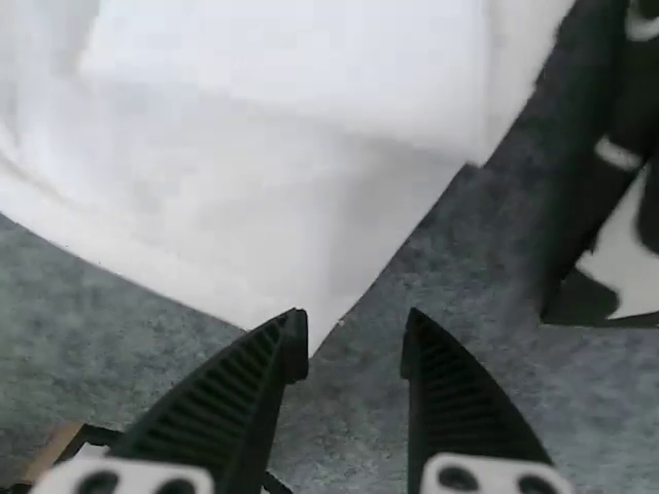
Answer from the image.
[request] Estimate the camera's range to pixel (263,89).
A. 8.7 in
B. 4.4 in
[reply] B
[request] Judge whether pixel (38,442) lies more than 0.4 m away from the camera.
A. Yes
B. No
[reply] B
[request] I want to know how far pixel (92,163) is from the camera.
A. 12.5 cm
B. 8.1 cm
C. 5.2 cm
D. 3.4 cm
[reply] A
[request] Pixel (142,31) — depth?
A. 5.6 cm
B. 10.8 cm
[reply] B
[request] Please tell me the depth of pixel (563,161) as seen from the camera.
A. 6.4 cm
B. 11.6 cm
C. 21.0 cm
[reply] B
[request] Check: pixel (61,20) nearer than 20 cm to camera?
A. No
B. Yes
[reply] B
